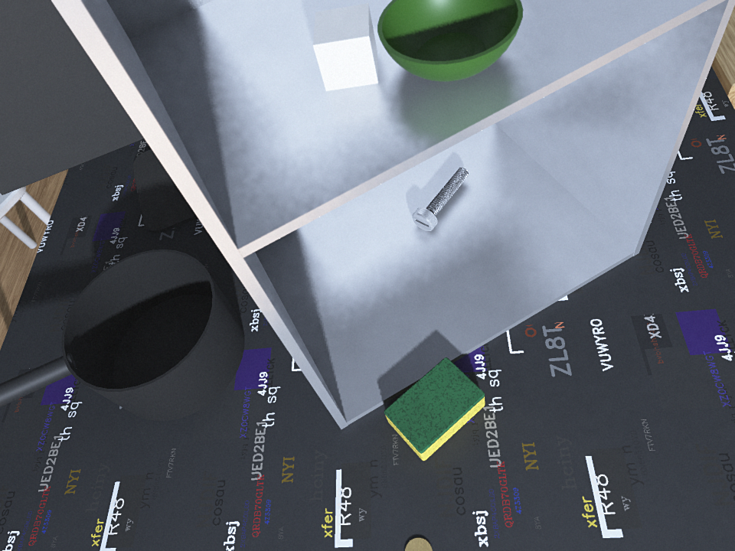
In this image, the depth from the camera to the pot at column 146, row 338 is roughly 69.5 centimeters.
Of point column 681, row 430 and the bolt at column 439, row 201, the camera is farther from the bolt at column 439, row 201.
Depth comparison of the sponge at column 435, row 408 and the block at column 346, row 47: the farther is the sponge.
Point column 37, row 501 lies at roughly 61.0 centimeters from the camera.
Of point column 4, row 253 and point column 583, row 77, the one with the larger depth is point column 4, row 253.
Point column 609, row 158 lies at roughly 59.4 centimeters from the camera.
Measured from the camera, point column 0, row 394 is 56.6 centimeters away.
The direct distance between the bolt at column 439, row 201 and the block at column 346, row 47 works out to 35.0 centimeters.
